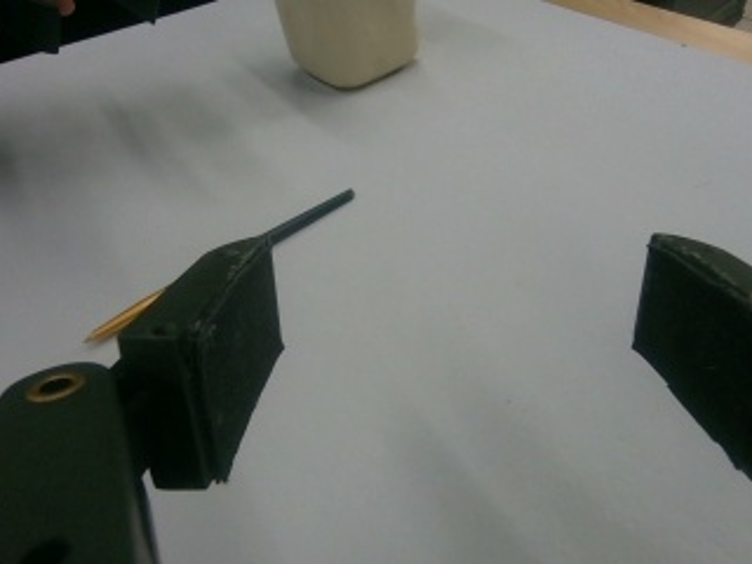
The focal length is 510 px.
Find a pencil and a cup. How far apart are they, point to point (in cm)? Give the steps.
Pencil: pixel (301, 217), depth ≈ 27.1 cm
Cup: pixel (348, 41), depth ≈ 34.2 cm
Gap across the image ≈ 12.9 cm
Depth gap = 34.2 - 27.1 = 7.1 cm
Distance = √(gap across the image² + depth gap²) = √(12.9² + 7.1²) = 14.7 cm
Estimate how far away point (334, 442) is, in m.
0.19
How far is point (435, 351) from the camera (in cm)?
21.0
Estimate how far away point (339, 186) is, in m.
0.29
